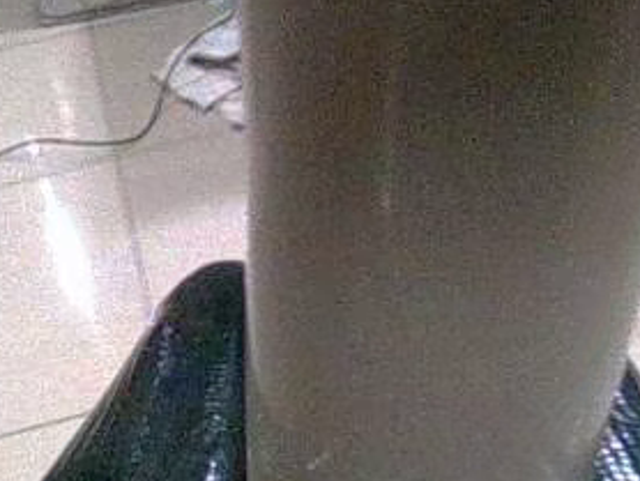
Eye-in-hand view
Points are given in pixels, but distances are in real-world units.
> From the point at (x=210, y=420), how far is the point at (x=629, y=479)? Roughly is fine.
3 centimetres.
> Find the depth of the point at (x=123, y=300).
1: 60 centimetres
2: 114 centimetres
2
> Looking at this photo, what's the depth of the point at (x=203, y=346)?
1: 15 centimetres
2: 10 centimetres
3: 7 centimetres
3
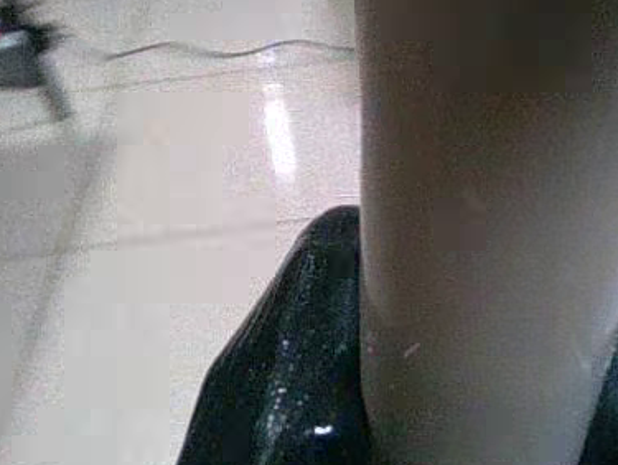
> From the point at (x=346, y=299), how far is the point at (x=389, y=391)? Roughly is fine.
1 centimetre.
> Find the depth of the point at (x=20, y=337).
1: 220 centimetres
2: 100 centimetres
3: 46 centimetres
2
> Looking at this photo, what's the depth of the point at (x=346, y=299)?
1: 2 centimetres
2: 6 centimetres
3: 12 centimetres
4: 3 centimetres
2
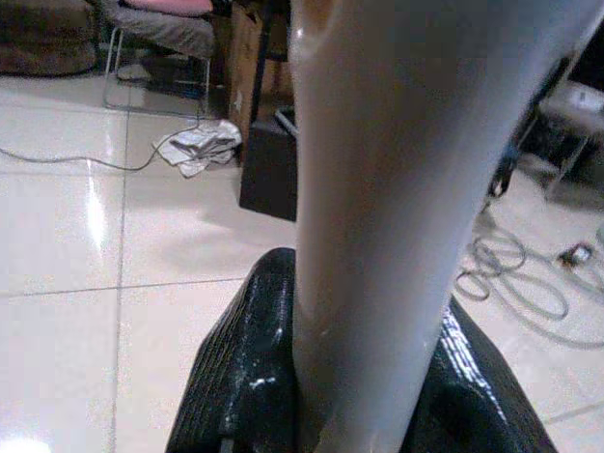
> From the point at (x=34, y=318), how far is the point at (x=28, y=435)?
1: 15 centimetres
2: 24 centimetres
3: 9 centimetres
2
> Find the depth of the point at (x=34, y=318).
1: 125 centimetres
2: 81 centimetres
2
> Looking at this photo, what's the depth of the point at (x=68, y=269)?
1: 92 centimetres
2: 46 centimetres
3: 12 centimetres
4: 23 centimetres
1
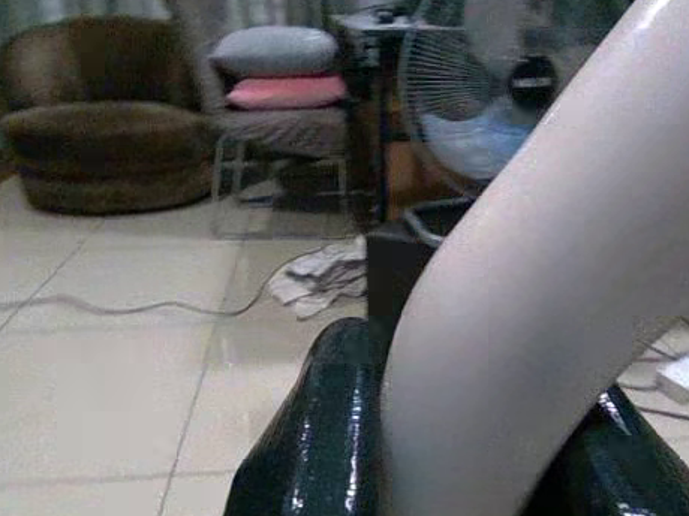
> From the dustpan handle seen at (x=542, y=293), how far is the point at (x=451, y=51)?
1: 103 centimetres
2: 157 centimetres
1
> Find the depth of the point at (x=457, y=474).
1: 6 centimetres
2: 10 centimetres
3: 4 centimetres
4: 16 centimetres
1
> Looking at this photo, what's the depth of the dustpan handle seen at (x=542, y=293)?
1: 12 centimetres
2: 6 centimetres
2
